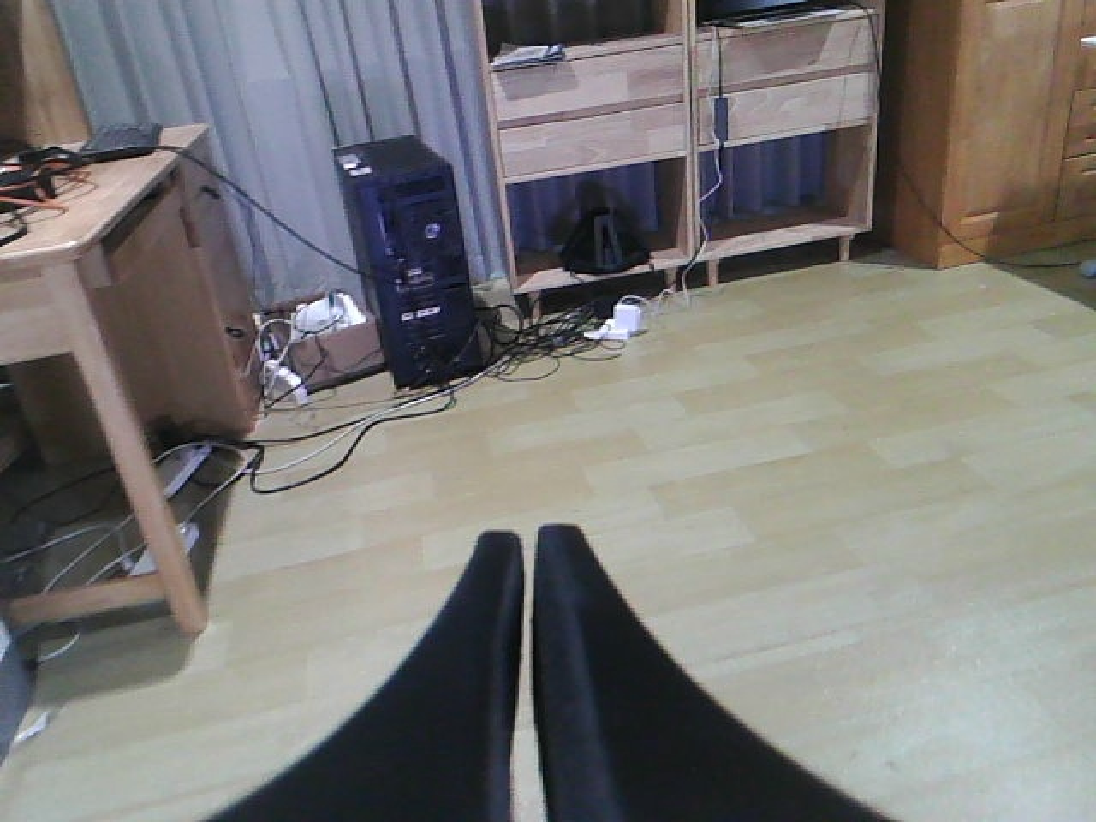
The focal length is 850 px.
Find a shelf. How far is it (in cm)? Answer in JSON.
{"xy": [591, 144], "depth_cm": 244.1}
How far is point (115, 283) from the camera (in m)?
1.39
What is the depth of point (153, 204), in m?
1.70
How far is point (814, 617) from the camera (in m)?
1.37
